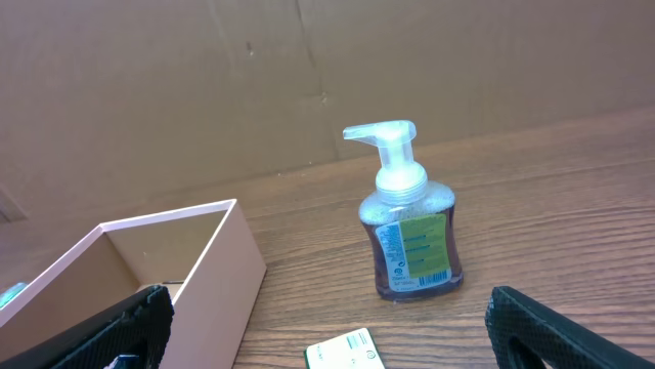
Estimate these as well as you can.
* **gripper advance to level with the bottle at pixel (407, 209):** 16 cm
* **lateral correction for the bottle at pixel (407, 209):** Right
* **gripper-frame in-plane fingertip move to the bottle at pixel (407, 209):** 7 cm right / 6 cm down
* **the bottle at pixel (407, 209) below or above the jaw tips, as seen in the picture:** Above
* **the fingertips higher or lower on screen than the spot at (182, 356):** Higher
